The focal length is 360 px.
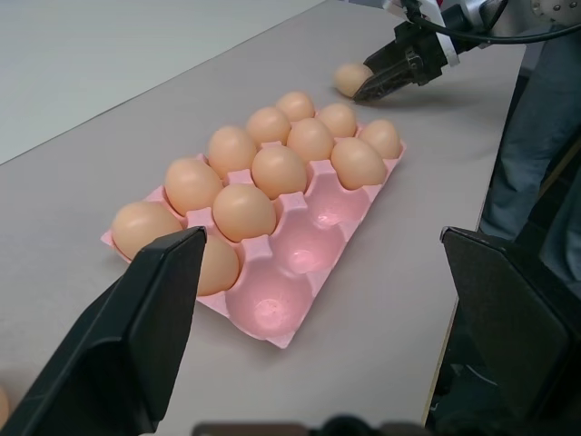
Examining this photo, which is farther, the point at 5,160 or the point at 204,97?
the point at 204,97

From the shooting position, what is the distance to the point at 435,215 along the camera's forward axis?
0.28 metres

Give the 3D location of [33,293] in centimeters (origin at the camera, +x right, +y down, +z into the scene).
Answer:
(-15.7, 4.5, 21.5)

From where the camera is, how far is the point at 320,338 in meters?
0.21

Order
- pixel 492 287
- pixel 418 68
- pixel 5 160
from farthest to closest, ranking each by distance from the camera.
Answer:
pixel 418 68 → pixel 5 160 → pixel 492 287

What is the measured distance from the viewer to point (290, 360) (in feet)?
0.65

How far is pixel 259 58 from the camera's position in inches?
18.57

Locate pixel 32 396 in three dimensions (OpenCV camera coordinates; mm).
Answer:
(-39, 27, 54)

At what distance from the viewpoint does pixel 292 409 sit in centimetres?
17.9

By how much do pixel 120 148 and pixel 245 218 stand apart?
168 mm

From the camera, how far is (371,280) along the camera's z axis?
0.24 meters

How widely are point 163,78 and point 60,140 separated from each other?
145 mm

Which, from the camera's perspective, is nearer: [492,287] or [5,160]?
[492,287]

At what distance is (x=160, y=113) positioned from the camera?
0.36 metres

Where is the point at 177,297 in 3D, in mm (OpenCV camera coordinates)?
(-25, 17, 80)

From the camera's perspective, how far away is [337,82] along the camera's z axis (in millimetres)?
414

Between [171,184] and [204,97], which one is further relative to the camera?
[204,97]

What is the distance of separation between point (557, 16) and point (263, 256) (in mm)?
328

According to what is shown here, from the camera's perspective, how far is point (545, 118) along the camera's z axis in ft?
3.19

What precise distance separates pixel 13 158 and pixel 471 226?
378 mm

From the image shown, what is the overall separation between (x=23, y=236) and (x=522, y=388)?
28.8 centimetres

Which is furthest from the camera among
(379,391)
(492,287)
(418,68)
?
(418,68)

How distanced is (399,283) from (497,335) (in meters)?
0.16
